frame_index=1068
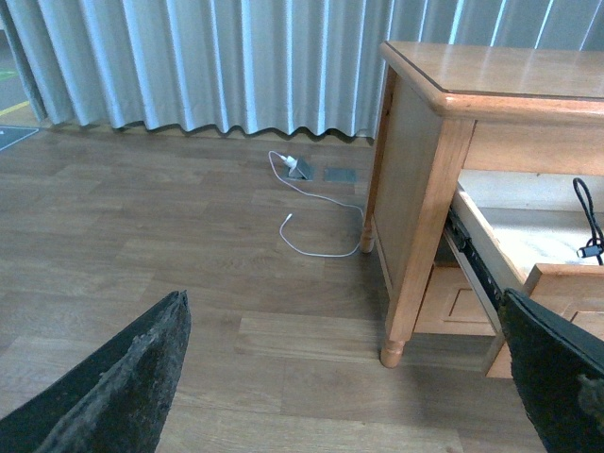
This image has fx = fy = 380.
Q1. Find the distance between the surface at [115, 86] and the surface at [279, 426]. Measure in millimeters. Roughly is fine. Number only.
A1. 1553

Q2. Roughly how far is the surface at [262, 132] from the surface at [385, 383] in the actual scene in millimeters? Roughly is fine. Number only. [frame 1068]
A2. 1337

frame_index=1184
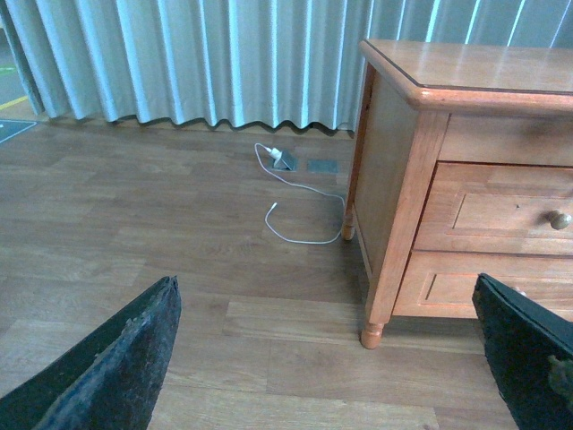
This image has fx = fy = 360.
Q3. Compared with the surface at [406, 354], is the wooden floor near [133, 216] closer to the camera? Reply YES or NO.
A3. NO.

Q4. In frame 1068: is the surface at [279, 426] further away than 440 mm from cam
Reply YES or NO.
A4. YES.

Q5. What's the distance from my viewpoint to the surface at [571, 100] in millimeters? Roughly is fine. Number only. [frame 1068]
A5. 405

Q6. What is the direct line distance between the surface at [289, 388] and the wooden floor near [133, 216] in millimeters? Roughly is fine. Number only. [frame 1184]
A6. 710

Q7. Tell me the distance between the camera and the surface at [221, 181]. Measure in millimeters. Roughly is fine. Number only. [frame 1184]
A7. 1277

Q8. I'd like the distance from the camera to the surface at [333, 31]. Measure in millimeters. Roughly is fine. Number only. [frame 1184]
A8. 1457

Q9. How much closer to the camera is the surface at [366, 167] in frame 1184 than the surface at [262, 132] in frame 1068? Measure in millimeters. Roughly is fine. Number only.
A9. 985

